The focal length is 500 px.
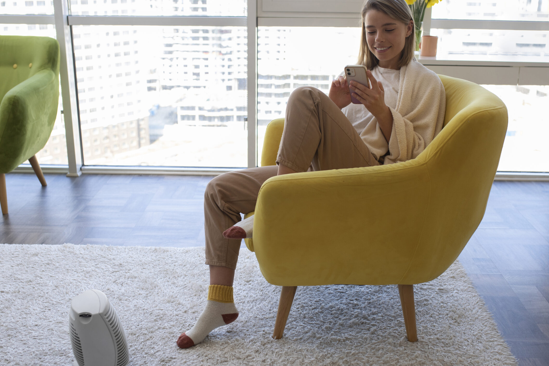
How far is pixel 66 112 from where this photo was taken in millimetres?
3004

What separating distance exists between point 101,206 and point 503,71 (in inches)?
83.8

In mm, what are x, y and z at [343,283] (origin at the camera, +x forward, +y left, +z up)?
(1371, -187, -274)

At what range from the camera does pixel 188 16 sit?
113 inches

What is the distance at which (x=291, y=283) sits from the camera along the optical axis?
1.39m

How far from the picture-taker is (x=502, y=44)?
9.40ft

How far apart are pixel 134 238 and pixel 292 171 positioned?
107 centimetres

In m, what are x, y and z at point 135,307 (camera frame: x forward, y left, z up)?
(1.66, 0.46, -0.41)

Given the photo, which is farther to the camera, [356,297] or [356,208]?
[356,297]

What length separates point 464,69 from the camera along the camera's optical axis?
2516 millimetres

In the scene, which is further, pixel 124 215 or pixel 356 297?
pixel 124 215

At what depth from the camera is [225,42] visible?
2.92m

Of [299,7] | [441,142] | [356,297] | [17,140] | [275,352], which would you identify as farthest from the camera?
[299,7]

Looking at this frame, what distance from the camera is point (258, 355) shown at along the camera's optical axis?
1431mm

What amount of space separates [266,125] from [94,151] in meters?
1.09

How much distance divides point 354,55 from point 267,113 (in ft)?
2.00

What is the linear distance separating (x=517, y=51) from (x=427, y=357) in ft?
6.97

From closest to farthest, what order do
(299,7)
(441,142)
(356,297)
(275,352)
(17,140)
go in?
(441,142) → (275,352) → (356,297) → (17,140) → (299,7)

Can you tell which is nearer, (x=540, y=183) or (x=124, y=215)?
(x=124, y=215)

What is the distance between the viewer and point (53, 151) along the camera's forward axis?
3.13 metres

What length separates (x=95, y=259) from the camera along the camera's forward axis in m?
1.98

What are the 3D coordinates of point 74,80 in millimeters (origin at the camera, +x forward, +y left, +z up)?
(3026, 1202, 615)

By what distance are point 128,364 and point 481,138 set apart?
1110 mm
